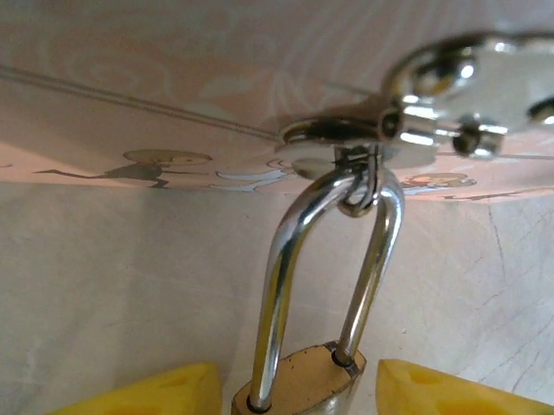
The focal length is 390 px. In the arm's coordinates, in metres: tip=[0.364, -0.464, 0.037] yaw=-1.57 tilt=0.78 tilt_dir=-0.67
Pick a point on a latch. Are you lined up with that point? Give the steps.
Latch: at (447, 93)
Spot straight below the gripper: (297, 380)
Error right in the picture ≈ -0.021 m (measured in the arm's xy plane; from this camera angle, the point appears right of the landing spot)
Error up in the picture ≈ 0.041 m
Picture right, in the arm's axes = (cos(yaw), sin(yaw)) = (cos(-1.57), sin(-1.57)) = (0.001, -1.000)
Picture up, in the arm's axes = (-sin(yaw), cos(yaw)) = (1.000, 0.001)
Move = error right × picture right + error up × picture up = -0.021 × (0.001, -1.000) + 0.041 × (1.000, 0.001) = (0.041, 0.021) m
Target = tip + move = (0.364, -0.464) + (0.041, 0.021) = (0.405, -0.443) m
Length of the move = √(0.041² + 0.021²) = 0.046 m
Lined up (within 0.02 m)? 0.046 ≥ 0.02, so no
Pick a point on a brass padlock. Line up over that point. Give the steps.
Brass padlock: at (291, 411)
Spot straight below the gripper: (297, 380)
Error right in the picture ≈ -0.012 m
Error up in the picture ≈ 0.000 m
Picture right, in the arm's axes = (cos(yaw), sin(yaw)) = (cos(-1.57), sin(-1.57)) = (0.001, -1.000)
Picture up, in the arm's axes = (-sin(yaw), cos(yaw)) = (1.000, 0.001)
Move = error right × picture right + error up × picture up = -0.012 × (0.001, -1.000) + 0.000 × (1.000, 0.001) = (0.000, 0.012) m
Target = tip + move = (0.364, -0.464) + (0.000, 0.012) = (0.364, -0.452) m
Length of the move = √(0.000² + 0.012²) = 0.012 m
Lined up before moving (within 0.02 m)? 0.012 < 0.02, so yes
